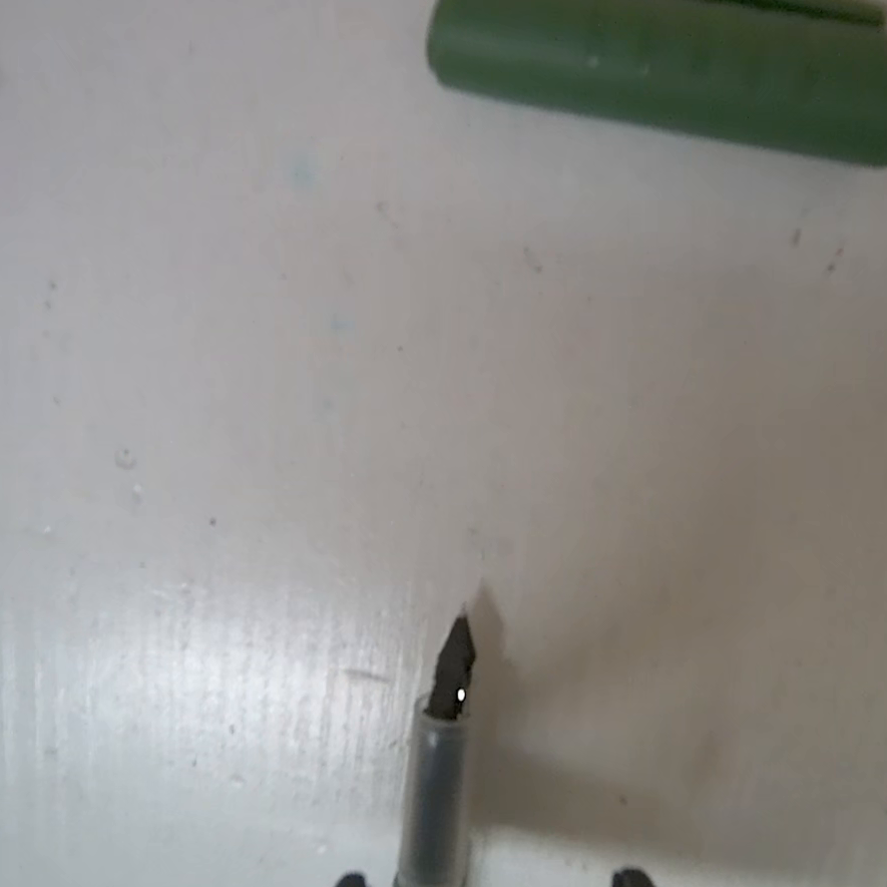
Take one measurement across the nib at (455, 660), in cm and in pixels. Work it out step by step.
Actual span ≈ 1.6 cm
Edge pixels: (442, 719), (465, 618)
Apparent span = √((465 - 442)² + (719 - 618)²) = 104 px
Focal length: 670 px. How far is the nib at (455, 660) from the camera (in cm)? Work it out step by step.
Depth = focal length · actual span / apparent span = 670 · 1.6 / 104 = 10.3 cm
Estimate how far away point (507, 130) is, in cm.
8.9
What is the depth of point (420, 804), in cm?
10.7
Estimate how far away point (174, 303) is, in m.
0.097
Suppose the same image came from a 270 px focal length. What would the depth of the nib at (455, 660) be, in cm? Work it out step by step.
Depth = focal length · actual span / apparent span = 270 · 1.6 / 104 = 4.2 cm
